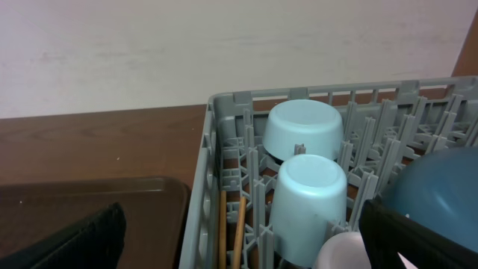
[INFO] the dark brown serving tray near (43, 206) ahead of fingertips along the approach axis (mm): 189
[INFO] fingertip-to-dark brown serving tray near (43, 206) lateral offset (mm): left: 271
